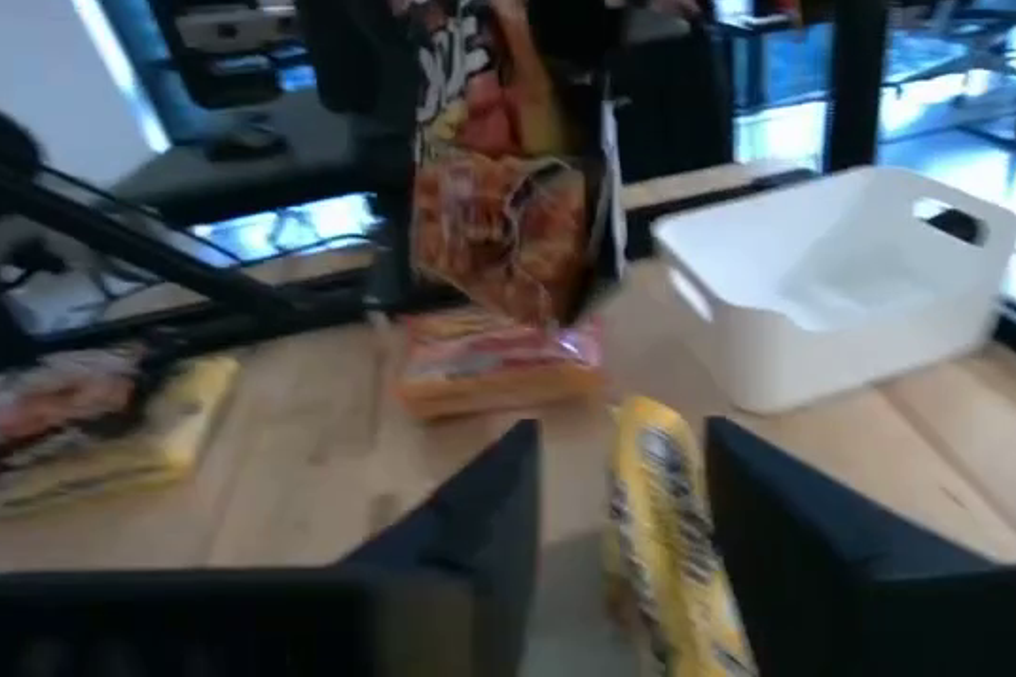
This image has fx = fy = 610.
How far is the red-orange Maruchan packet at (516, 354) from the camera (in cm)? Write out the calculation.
Real size ≈ 13.4 cm
Endpoints: (400, 369), (599, 344)
Size in the image = √((599 - 400)² + (369 - 344)²) = 201 px
Depth = focal length · real size / size in the image = 610 · 13.4 / 201 = 40.7 cm
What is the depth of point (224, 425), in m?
0.440
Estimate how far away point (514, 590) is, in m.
0.076
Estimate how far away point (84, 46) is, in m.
2.720
